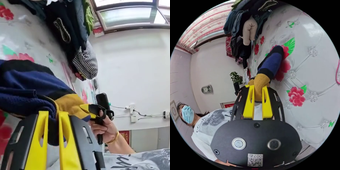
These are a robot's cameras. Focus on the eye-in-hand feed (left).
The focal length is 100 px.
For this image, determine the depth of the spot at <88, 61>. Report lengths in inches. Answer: Roughly 30.9 in from the viewpoint.
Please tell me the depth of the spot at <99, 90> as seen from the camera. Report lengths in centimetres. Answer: The depth is 205.5 cm.
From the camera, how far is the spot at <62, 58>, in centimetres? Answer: Estimated at 67.6 cm.
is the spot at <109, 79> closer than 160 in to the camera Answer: Yes.
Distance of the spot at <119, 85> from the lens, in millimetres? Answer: It's about 2013 mm away.
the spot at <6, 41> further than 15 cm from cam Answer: Yes.
